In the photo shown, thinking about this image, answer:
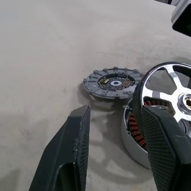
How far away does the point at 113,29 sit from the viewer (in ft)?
1.263

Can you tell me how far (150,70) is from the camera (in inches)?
5.86

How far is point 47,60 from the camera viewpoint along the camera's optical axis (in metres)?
0.276

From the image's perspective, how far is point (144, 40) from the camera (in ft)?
1.193

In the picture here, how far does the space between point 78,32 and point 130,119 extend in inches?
10.09

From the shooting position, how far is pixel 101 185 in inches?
5.87

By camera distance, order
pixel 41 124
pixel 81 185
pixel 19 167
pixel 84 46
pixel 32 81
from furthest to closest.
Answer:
pixel 84 46 → pixel 32 81 → pixel 41 124 → pixel 19 167 → pixel 81 185

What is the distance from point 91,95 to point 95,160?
0.087 metres

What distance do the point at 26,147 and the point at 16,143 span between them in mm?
12

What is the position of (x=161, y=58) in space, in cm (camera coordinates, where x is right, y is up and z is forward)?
(12.4, 7.0, 31.6)

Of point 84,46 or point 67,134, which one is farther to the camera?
point 84,46

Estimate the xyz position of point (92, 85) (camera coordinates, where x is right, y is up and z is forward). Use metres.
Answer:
(-0.004, 0.013, 0.222)

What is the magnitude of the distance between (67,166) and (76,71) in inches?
8.26

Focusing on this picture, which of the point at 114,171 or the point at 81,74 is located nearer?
the point at 114,171

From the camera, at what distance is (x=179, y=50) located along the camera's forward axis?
345mm

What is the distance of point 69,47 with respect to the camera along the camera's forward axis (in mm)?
311

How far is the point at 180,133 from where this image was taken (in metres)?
0.068
